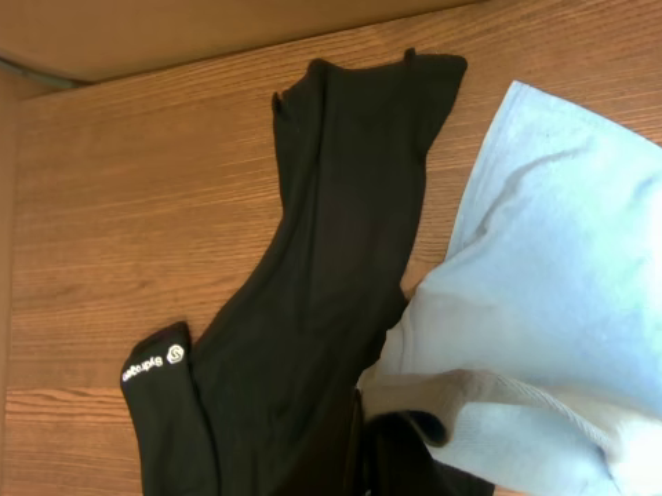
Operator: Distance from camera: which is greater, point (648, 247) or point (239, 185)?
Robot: point (239, 185)
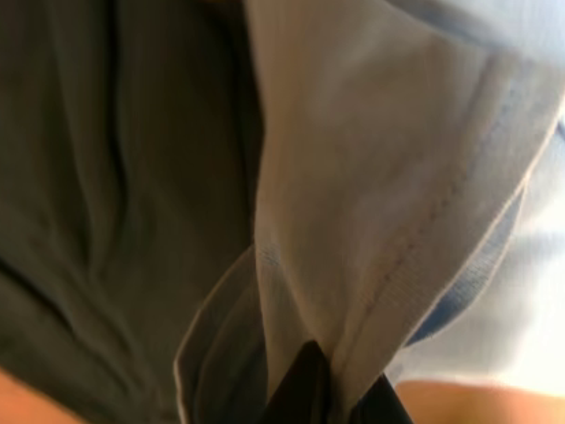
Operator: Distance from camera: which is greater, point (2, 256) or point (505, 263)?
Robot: point (2, 256)
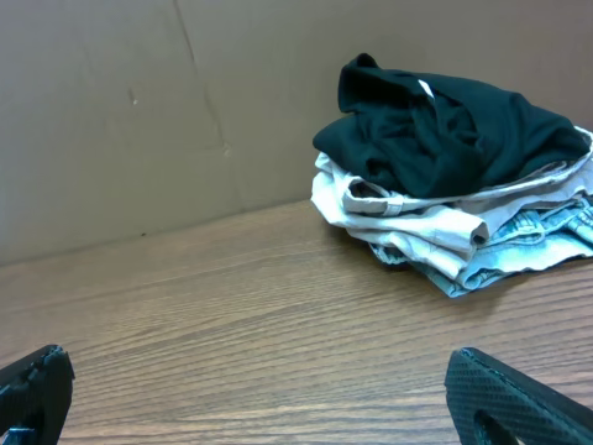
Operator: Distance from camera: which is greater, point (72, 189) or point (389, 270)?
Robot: point (72, 189)
